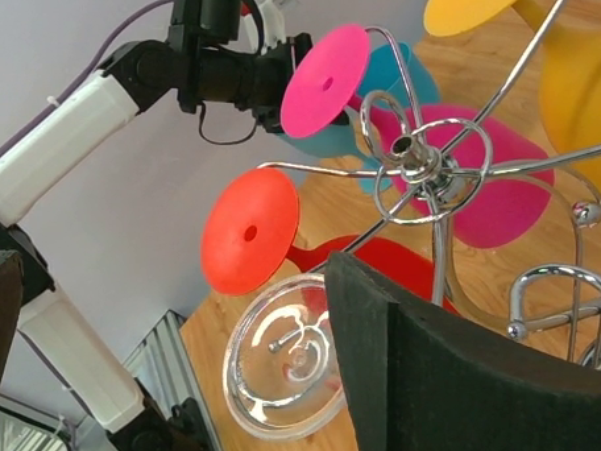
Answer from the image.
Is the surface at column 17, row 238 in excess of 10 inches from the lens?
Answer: Yes.
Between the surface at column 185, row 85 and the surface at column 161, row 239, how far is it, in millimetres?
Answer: Best guess: 418 millimetres.
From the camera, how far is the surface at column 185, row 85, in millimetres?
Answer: The surface at column 185, row 85 sits about 558 millimetres away.
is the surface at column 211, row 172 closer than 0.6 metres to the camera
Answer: No.
